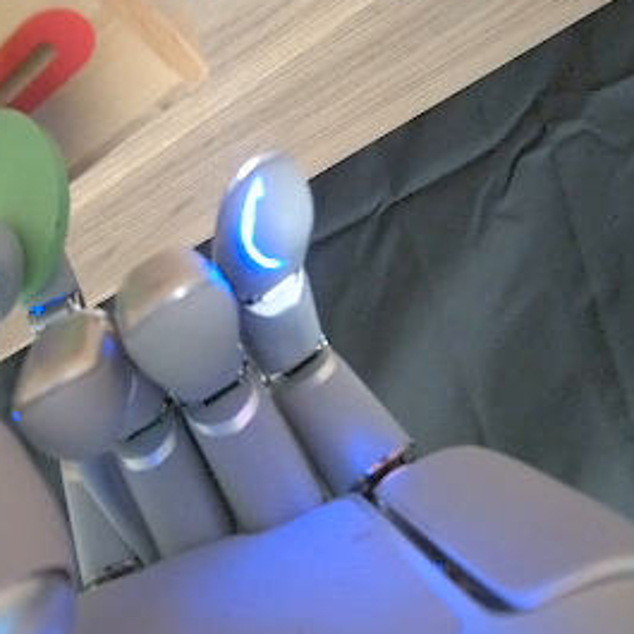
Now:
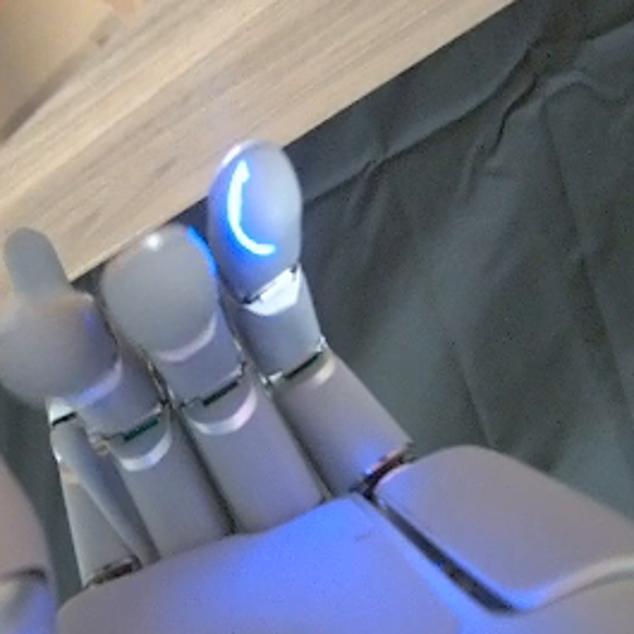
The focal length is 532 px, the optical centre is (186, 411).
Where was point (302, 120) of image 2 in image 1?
[317, 162]
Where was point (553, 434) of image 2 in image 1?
[566, 469]
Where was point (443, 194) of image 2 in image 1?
[454, 235]
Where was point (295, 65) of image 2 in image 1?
[313, 112]
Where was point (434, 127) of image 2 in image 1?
[445, 171]
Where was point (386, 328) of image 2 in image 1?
[398, 365]
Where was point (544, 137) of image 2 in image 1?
[553, 183]
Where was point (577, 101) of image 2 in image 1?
[585, 149]
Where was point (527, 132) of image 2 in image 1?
[537, 178]
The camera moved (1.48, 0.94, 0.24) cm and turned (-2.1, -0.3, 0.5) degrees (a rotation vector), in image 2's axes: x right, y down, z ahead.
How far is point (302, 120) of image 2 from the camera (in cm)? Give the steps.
In image 1: (317, 162)
Lens distortion: small, but non-square pixels can throw off triangulation
Depth ≈ 43.7 cm
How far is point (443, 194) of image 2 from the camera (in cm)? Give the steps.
In image 1: (454, 235)
Lens distortion: small, but non-square pixels can throw off triangulation
Depth ≈ 42.7 cm
